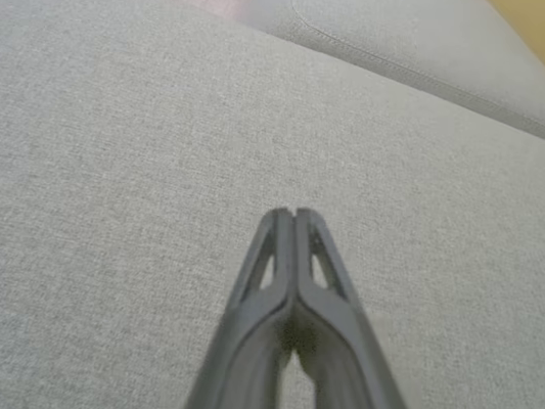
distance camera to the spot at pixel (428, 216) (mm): 316
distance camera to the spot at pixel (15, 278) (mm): 200
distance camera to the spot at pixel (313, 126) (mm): 349
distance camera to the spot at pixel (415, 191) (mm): 331
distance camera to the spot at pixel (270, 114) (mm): 343
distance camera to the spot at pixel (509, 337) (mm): 266
